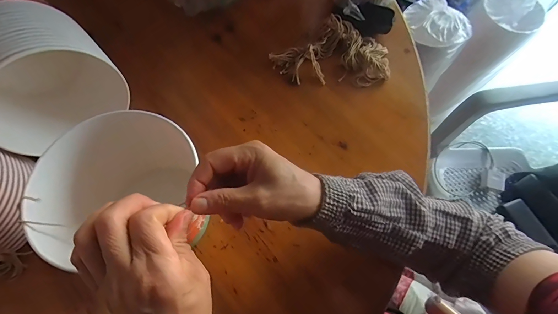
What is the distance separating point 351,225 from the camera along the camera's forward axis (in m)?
0.265

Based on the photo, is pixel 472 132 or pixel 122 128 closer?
pixel 122 128

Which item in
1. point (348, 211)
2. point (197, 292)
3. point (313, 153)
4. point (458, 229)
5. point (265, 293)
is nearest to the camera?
point (197, 292)

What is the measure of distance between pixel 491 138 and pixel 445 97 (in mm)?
427

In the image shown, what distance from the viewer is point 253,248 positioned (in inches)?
14.88

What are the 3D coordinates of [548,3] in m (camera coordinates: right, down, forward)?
(1.499, -0.851, 1.614)

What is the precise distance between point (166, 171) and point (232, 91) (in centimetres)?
17.4

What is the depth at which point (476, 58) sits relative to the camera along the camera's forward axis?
0.883 m

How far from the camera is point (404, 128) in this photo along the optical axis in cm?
44.8

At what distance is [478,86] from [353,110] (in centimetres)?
80.6

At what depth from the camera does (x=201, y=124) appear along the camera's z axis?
455 mm

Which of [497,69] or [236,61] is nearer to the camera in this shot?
[236,61]

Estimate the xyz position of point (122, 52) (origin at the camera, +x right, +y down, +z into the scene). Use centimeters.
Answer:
(-28.2, -18.8, 51.1)

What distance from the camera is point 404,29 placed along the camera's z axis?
516 millimetres

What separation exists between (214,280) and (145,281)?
207 mm

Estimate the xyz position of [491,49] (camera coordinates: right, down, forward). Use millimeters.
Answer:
(608, -308, 828)

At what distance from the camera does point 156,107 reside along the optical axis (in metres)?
0.470

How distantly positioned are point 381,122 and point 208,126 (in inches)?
10.85

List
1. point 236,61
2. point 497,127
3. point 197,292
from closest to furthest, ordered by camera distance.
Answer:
1. point 197,292
2. point 236,61
3. point 497,127

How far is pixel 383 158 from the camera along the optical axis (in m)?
0.423

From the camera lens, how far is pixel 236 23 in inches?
20.79

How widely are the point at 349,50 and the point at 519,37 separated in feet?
1.959

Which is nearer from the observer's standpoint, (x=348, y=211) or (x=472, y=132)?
(x=348, y=211)
